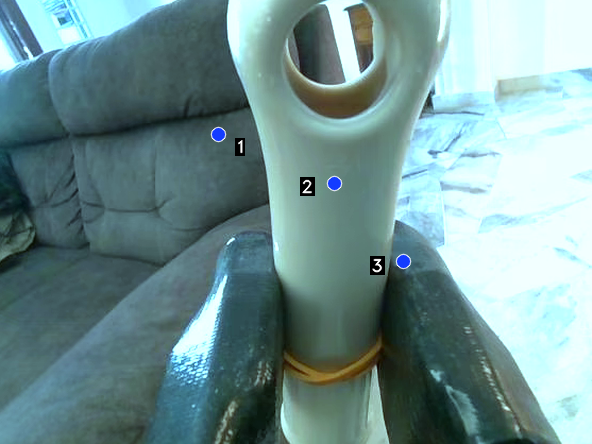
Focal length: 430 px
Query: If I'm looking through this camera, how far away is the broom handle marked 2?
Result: Approx. 6.1 cm
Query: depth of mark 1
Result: Approx. 83.0 cm
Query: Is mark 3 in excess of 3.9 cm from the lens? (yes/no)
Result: Yes
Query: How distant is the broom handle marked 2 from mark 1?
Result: Approx. 80.1 cm
